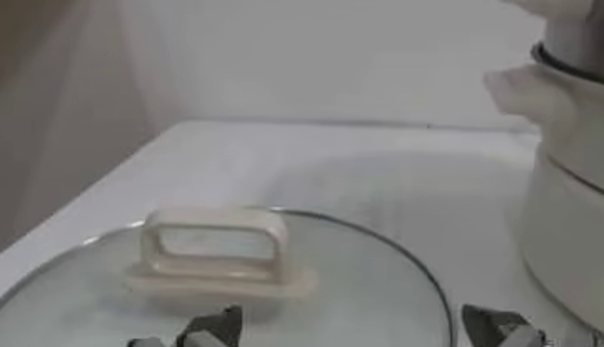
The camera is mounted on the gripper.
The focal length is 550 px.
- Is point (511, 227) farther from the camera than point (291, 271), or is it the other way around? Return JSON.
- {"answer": "point (511, 227)"}
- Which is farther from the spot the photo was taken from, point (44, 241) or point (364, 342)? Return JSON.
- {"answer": "point (44, 241)"}
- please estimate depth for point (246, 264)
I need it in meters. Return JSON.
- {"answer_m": 0.332}
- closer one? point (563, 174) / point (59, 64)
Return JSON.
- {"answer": "point (563, 174)"}
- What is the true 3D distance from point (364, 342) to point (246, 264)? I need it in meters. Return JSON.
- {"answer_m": 0.084}
